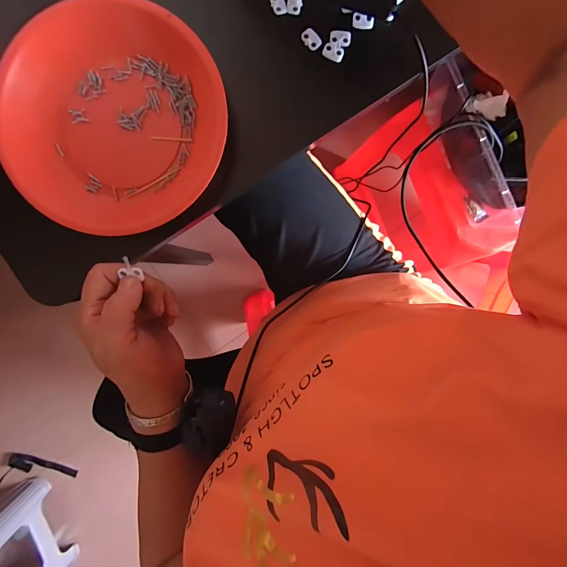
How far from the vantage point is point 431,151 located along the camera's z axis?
573 millimetres

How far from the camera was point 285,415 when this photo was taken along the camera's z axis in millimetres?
236

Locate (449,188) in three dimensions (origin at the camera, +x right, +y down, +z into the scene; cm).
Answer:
(29.9, -17.0, 57.9)

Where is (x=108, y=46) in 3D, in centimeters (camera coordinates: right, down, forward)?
(-15.7, -21.3, 29.0)

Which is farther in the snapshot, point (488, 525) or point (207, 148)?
point (207, 148)

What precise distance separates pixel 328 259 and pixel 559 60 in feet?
0.828

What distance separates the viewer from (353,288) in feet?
1.225

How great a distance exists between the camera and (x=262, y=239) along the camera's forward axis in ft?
1.322

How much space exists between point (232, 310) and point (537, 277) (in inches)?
37.42

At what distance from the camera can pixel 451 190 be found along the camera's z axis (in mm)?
578

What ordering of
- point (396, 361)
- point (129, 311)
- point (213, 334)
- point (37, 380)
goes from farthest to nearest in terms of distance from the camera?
point (37, 380)
point (213, 334)
point (129, 311)
point (396, 361)

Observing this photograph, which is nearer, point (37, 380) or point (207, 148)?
point (207, 148)

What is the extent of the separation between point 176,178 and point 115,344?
0.160 metres

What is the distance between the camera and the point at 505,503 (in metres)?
0.129

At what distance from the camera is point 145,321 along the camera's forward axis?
0.257 m

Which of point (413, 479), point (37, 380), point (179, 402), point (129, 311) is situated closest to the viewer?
point (413, 479)

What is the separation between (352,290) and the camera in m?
0.370

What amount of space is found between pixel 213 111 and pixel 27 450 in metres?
1.918

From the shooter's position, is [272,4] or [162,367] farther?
[272,4]

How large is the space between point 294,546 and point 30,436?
190.2cm

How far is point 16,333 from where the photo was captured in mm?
1382

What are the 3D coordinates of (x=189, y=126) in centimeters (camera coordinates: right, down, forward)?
(-8.6, -14.5, 29.8)

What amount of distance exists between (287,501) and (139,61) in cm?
37.2
